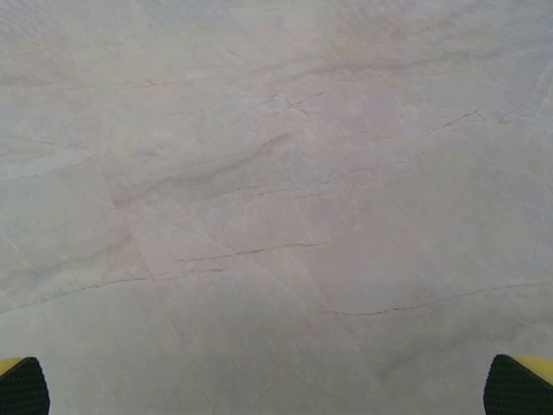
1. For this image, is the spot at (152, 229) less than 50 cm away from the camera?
Yes
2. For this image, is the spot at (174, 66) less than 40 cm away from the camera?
Yes
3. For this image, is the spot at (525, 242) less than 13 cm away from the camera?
No
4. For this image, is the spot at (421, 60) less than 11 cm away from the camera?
No
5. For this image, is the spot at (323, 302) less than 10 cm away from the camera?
No
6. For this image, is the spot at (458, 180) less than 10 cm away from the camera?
No
